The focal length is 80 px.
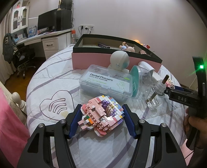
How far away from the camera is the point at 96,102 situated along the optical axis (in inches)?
4.17

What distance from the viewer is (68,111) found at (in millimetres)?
111

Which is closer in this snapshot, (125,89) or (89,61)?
(125,89)

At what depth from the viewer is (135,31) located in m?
1.06

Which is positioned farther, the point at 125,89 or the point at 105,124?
the point at 125,89

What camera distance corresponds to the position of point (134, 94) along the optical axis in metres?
0.13

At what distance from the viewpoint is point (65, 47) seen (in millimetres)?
1067

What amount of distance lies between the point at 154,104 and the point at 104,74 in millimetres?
123

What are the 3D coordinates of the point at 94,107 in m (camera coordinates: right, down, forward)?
(-0.008, 0.028, 0.098)

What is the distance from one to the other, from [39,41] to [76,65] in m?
1.21

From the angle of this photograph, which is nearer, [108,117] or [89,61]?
[108,117]

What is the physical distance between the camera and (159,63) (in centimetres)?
20.9

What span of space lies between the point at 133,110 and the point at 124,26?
1410mm

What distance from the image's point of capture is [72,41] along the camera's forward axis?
1.18 metres

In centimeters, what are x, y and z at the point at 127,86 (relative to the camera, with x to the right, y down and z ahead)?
(4.3, 0.3, 12.5)

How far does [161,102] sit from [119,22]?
1382mm

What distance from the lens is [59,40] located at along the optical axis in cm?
84.3

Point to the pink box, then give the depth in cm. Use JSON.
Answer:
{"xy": [90, 62], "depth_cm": 18.9}
